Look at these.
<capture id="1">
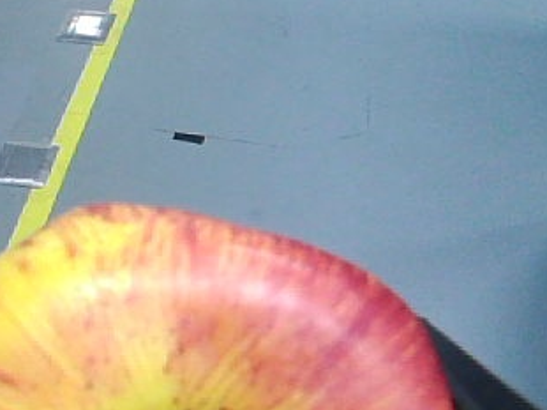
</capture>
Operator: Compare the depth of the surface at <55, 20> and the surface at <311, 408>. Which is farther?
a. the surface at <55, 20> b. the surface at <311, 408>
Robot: a
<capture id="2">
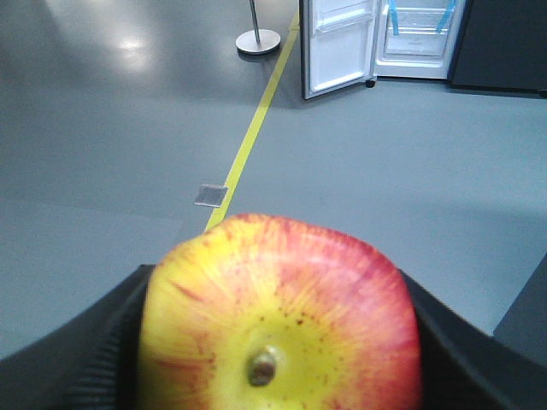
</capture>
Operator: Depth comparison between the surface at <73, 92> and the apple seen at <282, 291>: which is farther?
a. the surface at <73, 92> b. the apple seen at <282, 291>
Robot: a
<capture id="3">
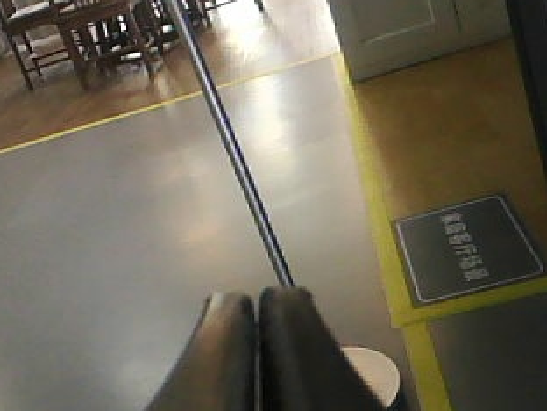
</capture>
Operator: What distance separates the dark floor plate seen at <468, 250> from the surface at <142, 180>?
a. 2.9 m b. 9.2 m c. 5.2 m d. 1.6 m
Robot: d
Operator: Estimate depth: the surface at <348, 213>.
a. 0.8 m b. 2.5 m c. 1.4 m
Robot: b
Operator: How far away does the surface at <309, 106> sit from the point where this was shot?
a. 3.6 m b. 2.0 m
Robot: a
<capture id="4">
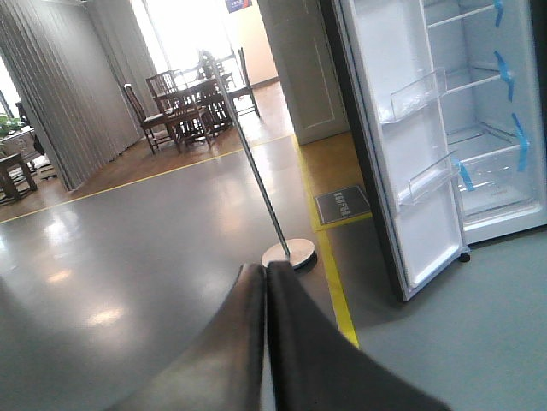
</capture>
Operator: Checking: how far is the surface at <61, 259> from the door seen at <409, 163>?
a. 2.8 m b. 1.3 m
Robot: a
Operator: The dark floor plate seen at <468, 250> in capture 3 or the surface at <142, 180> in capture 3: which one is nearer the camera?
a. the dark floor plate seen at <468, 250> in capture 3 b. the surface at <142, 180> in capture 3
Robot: a
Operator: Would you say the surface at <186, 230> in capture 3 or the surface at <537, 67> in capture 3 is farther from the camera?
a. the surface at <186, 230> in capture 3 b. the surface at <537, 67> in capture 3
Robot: a
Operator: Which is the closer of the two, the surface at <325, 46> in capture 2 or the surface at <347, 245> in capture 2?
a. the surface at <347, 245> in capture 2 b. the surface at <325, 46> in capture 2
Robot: a
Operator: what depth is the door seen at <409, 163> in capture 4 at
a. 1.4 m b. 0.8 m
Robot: a
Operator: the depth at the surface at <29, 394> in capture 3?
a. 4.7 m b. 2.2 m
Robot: b
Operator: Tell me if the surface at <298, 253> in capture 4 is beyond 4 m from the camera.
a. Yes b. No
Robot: b
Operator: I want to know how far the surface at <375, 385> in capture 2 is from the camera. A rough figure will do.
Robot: 0.1 m
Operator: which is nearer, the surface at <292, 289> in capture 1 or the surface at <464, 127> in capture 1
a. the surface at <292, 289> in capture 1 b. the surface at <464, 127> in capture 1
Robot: a
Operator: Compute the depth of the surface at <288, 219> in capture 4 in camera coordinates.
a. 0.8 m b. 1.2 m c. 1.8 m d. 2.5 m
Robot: d
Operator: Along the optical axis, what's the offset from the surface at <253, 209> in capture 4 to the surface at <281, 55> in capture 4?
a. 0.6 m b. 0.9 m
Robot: b
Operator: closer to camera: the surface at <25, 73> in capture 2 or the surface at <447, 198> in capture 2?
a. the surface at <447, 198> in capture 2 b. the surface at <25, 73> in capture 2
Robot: a
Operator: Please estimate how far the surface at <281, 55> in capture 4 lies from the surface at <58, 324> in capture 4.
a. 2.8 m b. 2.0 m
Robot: a
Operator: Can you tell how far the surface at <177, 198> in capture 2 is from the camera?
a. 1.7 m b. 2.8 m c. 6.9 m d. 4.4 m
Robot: a
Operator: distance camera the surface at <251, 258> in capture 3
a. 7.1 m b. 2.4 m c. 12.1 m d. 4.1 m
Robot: b
